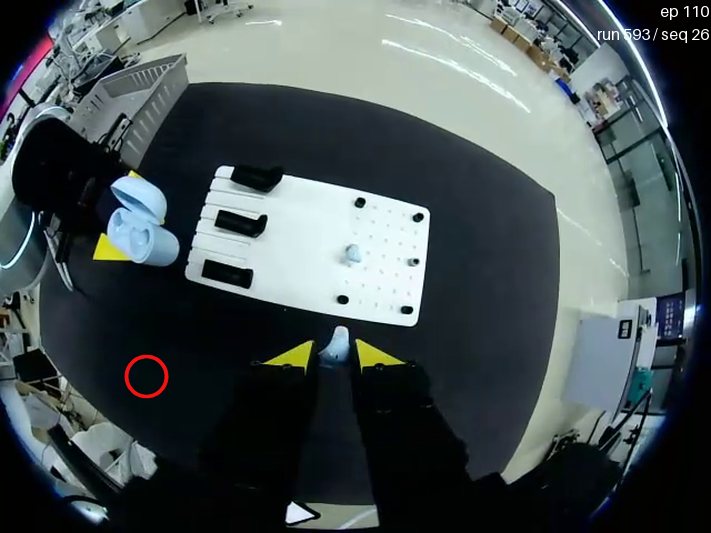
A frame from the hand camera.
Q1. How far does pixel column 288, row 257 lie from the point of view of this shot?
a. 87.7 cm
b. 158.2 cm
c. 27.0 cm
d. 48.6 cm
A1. c

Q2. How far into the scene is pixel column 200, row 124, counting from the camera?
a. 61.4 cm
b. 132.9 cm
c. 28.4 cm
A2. c

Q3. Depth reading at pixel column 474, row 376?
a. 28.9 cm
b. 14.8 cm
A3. a

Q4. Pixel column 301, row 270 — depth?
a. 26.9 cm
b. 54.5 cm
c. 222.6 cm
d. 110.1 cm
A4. a

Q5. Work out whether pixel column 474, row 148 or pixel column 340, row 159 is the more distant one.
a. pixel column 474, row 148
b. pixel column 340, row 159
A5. a

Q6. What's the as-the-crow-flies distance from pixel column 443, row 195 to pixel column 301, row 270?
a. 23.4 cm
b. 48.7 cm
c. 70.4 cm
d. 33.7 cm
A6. a

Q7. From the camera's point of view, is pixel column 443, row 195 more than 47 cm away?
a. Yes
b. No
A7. b

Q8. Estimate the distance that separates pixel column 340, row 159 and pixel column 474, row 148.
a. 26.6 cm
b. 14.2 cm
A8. a

